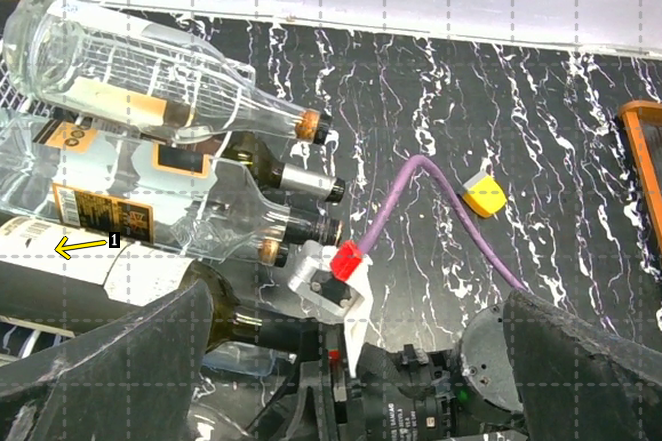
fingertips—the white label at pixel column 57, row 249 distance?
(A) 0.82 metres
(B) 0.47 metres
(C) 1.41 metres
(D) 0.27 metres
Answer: D
